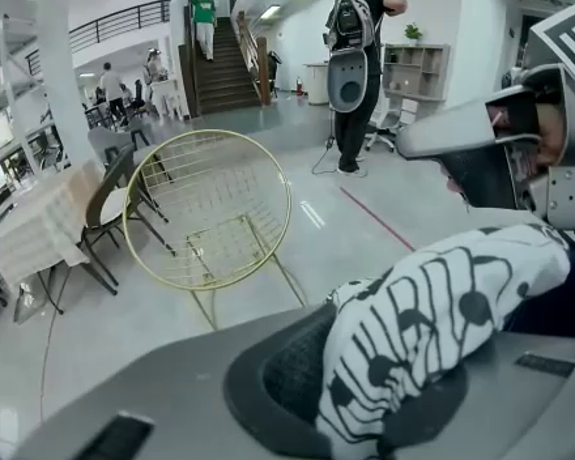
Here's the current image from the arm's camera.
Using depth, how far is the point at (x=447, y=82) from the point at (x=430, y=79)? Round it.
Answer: Roughly 0.2 m.
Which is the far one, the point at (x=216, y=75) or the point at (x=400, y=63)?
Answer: The point at (x=216, y=75).
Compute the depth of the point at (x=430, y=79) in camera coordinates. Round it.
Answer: Roughly 1.3 m.
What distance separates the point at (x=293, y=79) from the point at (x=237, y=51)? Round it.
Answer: Roughly 1.6 m.
